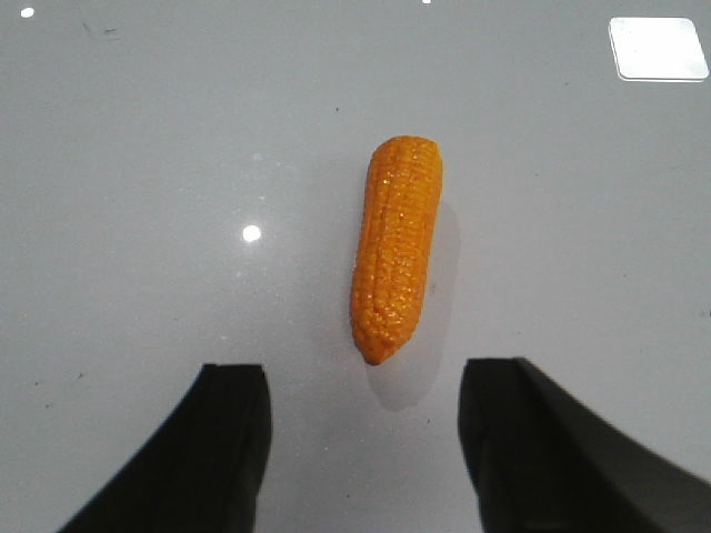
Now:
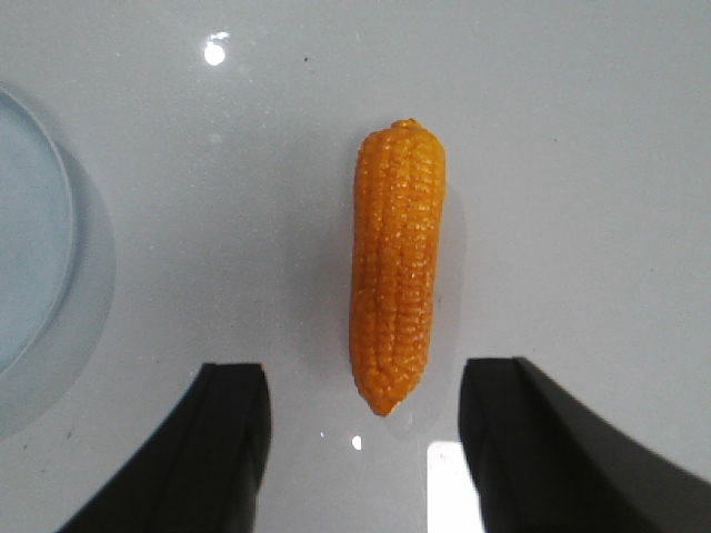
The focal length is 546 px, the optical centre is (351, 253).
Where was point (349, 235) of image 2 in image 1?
[358, 231]
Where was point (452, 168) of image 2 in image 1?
[450, 188]
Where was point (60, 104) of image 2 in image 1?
[138, 126]
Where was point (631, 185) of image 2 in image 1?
[603, 210]
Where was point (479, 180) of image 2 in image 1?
[472, 198]
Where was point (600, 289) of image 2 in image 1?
[580, 288]
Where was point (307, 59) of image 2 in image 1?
[338, 109]
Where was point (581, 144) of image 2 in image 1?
[558, 178]
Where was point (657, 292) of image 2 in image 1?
[632, 294]
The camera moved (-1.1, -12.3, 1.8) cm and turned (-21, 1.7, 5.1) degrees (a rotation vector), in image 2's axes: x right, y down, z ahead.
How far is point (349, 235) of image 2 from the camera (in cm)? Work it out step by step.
In image 1: (358, 231)
Lens distortion: small
Corrected for the turn = (358, 231) rotated by (21, -1.7, -5.1) degrees = (330, 18)
Shift in y = 18 − 235 = -217 px
Pixels from centre = 18 − 253 = -235 px
Depth = (focal length × move down − pixels from centre × move ahead) ÷ shift = (546 × (-12.3) − (-235) × 1.8) ÷ (-217) = (-6715.8 − (-423)) ÷ (-217) = -6292.8 ÷ (-217) = 29.0 cm
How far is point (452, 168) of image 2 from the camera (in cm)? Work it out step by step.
In image 1: (450, 188)
Lens distortion: small
Corrected for the turn = (450, 188) rotated by (21, -1.7, -5.1) degrees = (428, -43)
Shift in y = -43 − 168 = -211 px
Pixels from centre = -43 − 253 = -296 px
Depth = (focal length × move down − pixels from centre × move ahead) ÷ shift = (546 × (-12.3) − (-296) × 1.8) ÷ (-211) = (-6715.8 − (-532.8)) ÷ (-211) = -6183 ÷ (-211) = 29.3 cm
